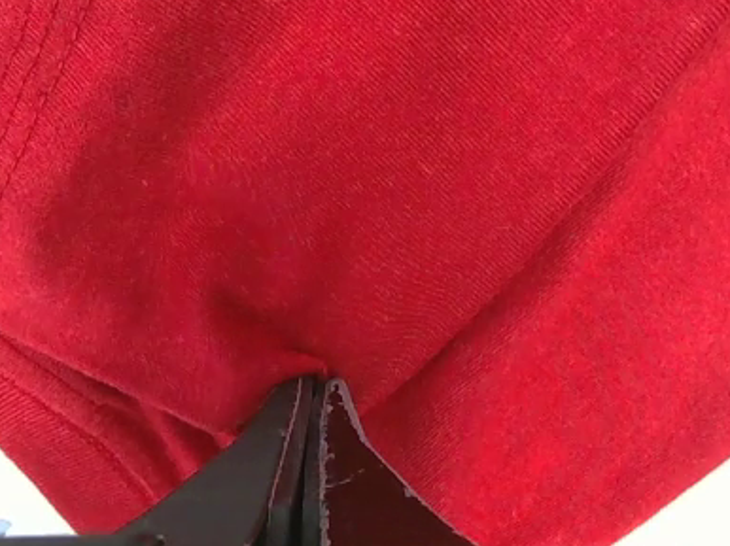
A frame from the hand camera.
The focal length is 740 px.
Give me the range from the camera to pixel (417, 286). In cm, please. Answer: Roughly 13.7 centimeters.
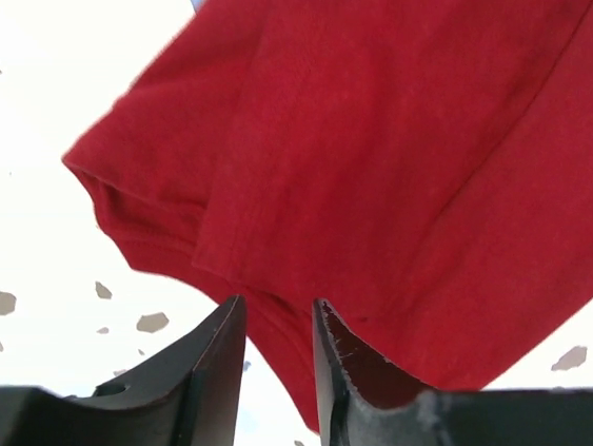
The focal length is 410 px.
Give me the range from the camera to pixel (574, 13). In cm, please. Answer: Roughly 17.3 centimeters.
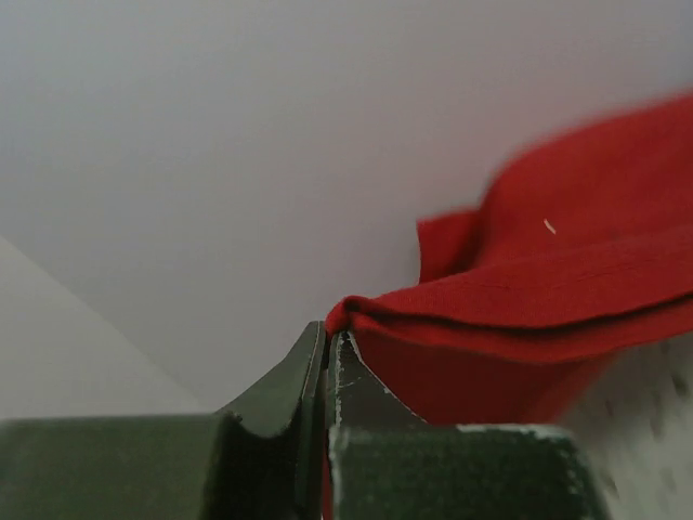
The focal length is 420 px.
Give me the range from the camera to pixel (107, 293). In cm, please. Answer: Roughly 51.5 centimeters.
